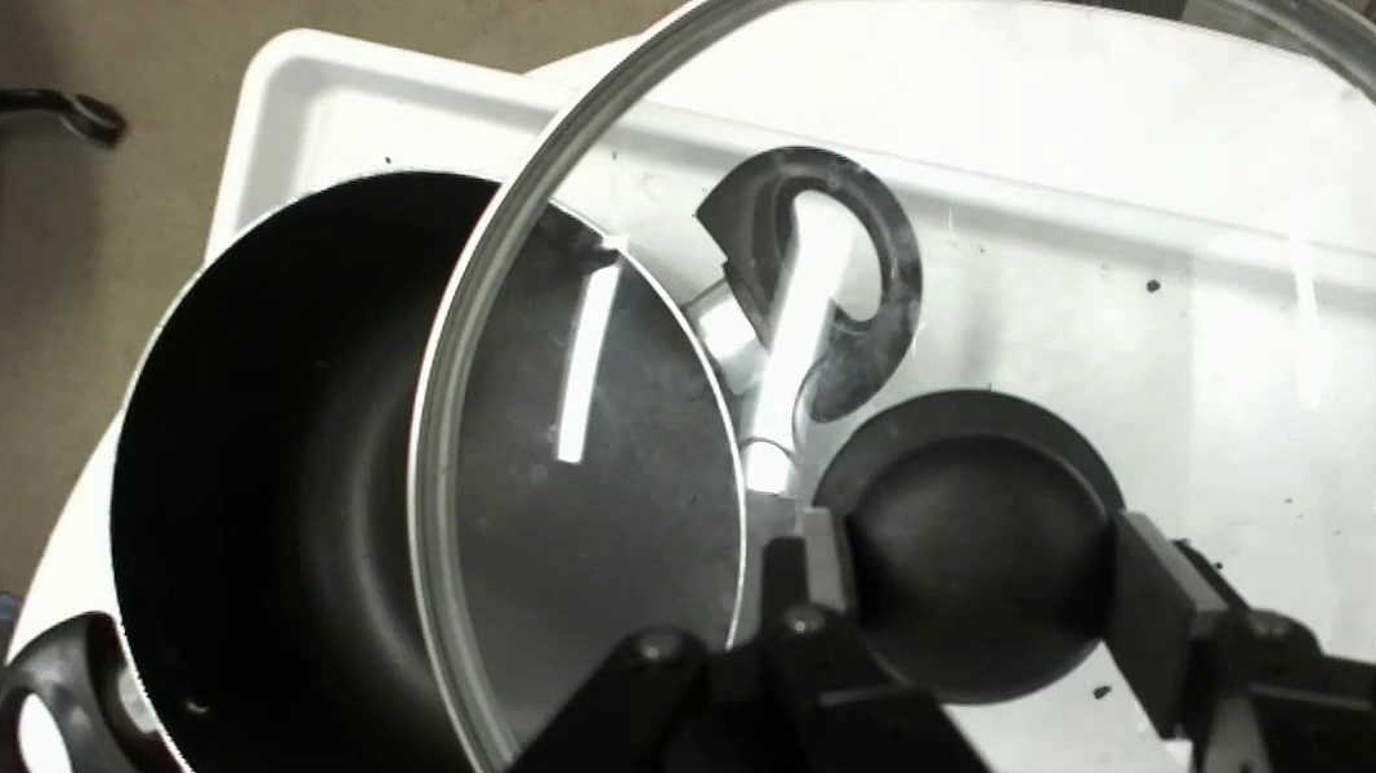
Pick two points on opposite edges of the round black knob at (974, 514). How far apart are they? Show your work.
Actual span ≈ 5.7 cm
Opposite edges: (932, 393), (1036, 691)
Span in the image = √((1036 − 932)² + (691 − 393)²) = 316 px
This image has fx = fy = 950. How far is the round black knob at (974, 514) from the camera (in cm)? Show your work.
Distance from the camera = focal length × actual span ÷ span in the image = 950 × 5.7 ÷ 316 = 17.1 cm
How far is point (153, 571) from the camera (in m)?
0.362
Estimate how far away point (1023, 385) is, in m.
0.372
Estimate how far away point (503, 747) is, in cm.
22.2
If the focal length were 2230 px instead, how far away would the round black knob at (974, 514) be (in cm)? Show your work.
Distance from the camera = focal length × actual span ÷ span in the image = 2230 × 5.7 ÷ 316 = 40.2 cm
